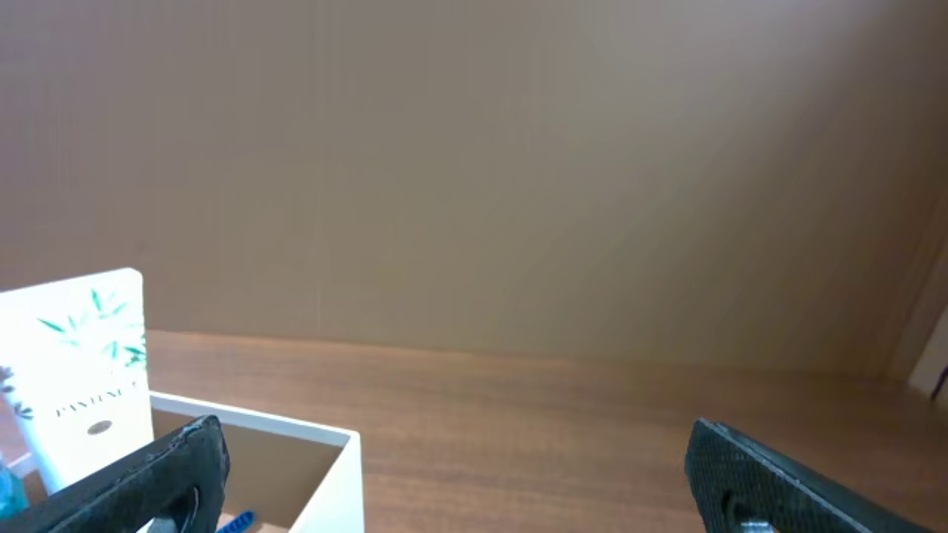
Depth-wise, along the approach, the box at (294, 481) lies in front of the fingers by 17.5 centimetres.
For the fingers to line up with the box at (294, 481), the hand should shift 12.7 centimetres left.
